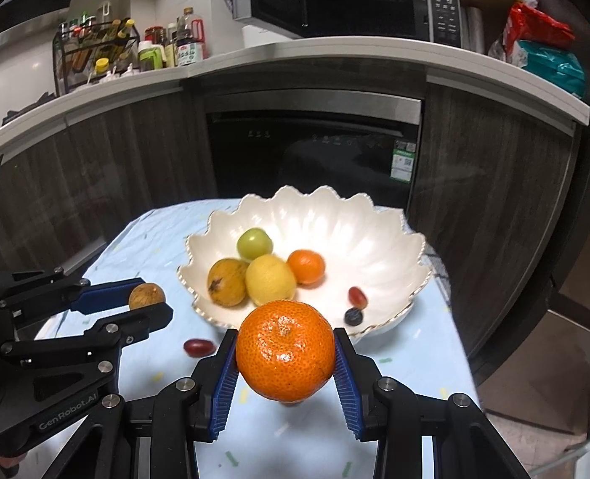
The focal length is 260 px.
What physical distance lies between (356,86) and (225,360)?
1.721 ft

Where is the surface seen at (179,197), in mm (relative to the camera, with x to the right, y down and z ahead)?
(-360, -140, 752)

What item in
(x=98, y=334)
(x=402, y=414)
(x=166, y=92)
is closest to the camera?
(x=402, y=414)

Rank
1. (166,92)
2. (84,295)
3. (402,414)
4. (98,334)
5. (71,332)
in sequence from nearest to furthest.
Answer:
1. (402,414)
2. (98,334)
3. (84,295)
4. (71,332)
5. (166,92)

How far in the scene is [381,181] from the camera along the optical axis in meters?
0.526

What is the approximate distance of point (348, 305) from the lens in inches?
11.28

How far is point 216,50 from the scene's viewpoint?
27.75 inches

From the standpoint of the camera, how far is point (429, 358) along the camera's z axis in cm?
22.1

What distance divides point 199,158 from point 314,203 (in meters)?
0.538

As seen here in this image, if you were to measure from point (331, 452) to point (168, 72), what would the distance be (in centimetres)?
83.4

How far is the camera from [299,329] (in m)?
0.097

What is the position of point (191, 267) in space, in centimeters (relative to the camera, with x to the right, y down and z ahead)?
(-11.7, 3.0, 27.7)

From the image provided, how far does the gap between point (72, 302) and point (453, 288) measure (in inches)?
26.72

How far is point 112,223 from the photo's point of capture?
1.872ft

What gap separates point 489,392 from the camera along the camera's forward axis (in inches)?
17.87

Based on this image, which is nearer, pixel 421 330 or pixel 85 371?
pixel 85 371

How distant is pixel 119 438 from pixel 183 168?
799 millimetres

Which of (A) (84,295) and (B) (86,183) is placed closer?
(A) (84,295)

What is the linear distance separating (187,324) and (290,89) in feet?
1.706

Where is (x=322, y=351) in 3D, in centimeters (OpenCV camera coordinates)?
(1.1, 4.3, 9.4)

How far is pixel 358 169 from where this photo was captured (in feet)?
1.783

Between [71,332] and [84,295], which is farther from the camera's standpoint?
[71,332]

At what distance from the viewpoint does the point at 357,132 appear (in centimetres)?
50.0
